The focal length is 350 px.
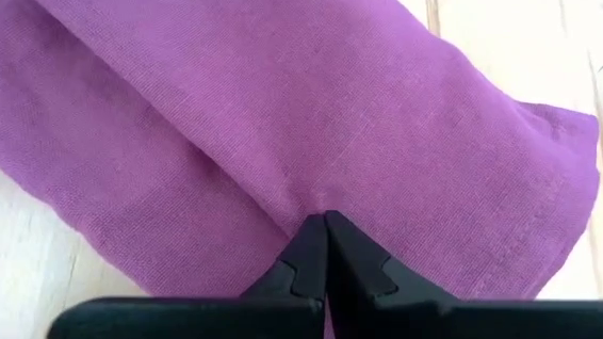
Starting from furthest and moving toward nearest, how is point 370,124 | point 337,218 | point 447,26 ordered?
point 447,26
point 370,124
point 337,218

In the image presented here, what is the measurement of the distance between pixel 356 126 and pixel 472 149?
4.1 centimetres

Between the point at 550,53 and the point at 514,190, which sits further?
the point at 550,53

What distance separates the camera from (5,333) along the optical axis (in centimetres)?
9.5

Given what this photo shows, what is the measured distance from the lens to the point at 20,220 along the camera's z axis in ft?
0.33

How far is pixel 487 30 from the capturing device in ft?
0.52

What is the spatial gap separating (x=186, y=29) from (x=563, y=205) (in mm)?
141

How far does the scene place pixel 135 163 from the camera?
0.10 meters

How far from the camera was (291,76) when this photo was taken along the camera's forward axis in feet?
0.38

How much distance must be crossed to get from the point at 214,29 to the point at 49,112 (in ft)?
0.19

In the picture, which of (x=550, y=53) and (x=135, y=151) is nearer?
(x=135, y=151)

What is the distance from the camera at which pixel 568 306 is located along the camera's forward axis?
35mm

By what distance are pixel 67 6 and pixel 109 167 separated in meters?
0.05

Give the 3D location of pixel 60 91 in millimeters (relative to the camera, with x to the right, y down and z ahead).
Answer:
(-76, -25, 105)

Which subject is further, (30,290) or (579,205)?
(579,205)

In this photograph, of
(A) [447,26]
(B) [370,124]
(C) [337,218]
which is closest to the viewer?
(C) [337,218]

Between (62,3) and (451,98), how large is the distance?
0.428 ft

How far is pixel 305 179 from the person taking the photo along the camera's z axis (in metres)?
0.11

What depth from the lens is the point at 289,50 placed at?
11.6 cm

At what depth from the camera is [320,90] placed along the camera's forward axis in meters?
0.12

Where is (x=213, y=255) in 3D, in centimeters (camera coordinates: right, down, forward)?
(-2.7, 2.6, 10.4)

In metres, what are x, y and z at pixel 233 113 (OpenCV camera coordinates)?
(-0.021, -0.018, 0.108)

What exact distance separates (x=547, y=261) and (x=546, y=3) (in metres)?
0.13
